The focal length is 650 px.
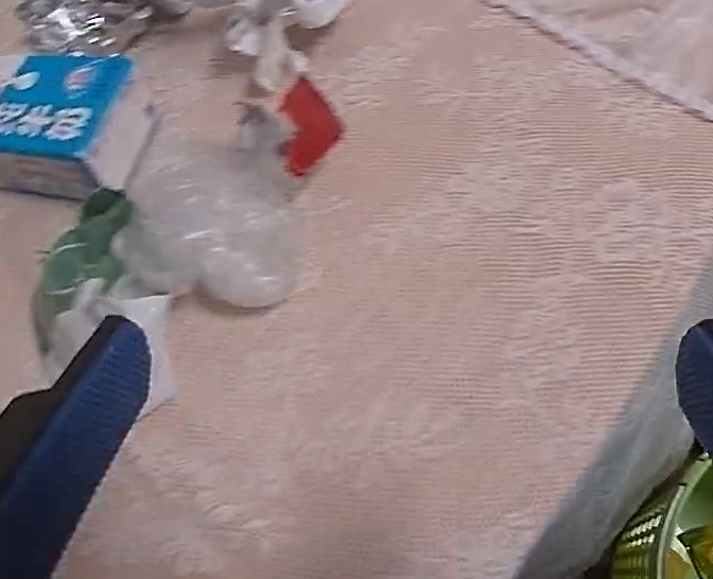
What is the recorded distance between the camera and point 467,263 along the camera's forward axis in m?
0.276

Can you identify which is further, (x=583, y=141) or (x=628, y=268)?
(x=583, y=141)

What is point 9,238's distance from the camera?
30.7cm

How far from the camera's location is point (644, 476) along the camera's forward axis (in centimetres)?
53.8

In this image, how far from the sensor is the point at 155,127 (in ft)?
1.081

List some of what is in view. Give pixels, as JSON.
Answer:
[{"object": "lace-covered bench", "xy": [424, 267]}]

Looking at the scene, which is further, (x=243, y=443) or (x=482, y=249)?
(x=482, y=249)

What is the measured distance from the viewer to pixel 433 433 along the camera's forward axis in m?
0.246

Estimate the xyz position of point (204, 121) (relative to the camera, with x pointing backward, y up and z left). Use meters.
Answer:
(-0.328, 0.085, 0.081)

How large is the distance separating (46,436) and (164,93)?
0.296 meters

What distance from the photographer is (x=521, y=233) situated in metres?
0.278

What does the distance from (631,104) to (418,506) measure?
0.721 ft

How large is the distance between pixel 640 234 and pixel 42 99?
0.958ft

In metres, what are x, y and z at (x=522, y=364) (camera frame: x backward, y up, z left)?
(-0.254, -0.031, -0.065)

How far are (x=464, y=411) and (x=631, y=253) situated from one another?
0.331 feet

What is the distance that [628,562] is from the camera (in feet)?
1.975

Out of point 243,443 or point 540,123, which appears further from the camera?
point 540,123

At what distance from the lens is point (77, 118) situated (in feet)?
0.918
